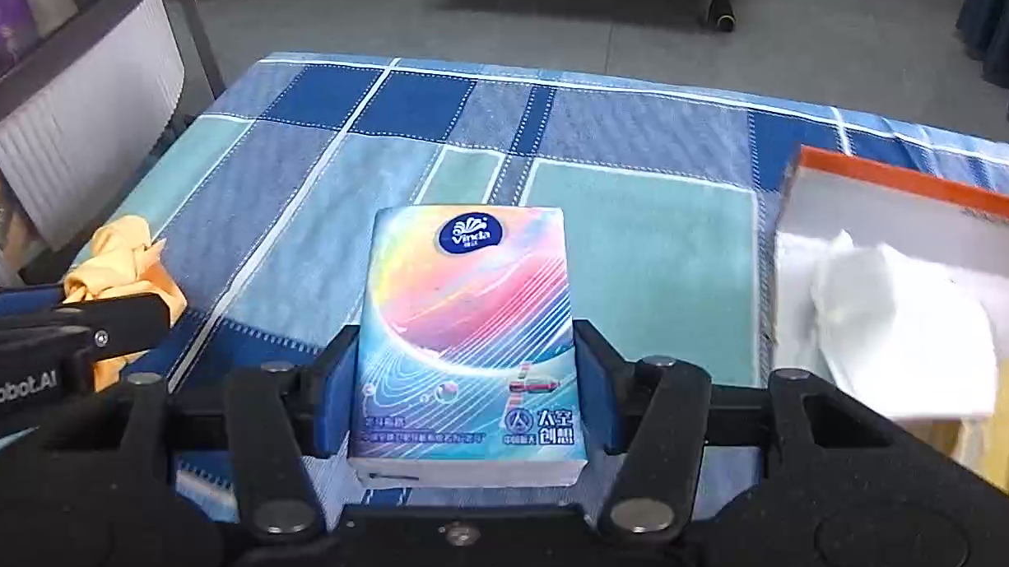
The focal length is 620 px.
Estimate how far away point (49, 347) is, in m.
0.110
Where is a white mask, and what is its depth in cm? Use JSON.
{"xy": [895, 331], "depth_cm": 15.4}
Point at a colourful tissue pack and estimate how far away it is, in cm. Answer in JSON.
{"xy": [471, 339], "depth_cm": 12.3}
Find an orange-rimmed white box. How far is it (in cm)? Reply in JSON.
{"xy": [953, 224], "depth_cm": 21.0}
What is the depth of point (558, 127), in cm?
33.1
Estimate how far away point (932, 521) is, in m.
0.044
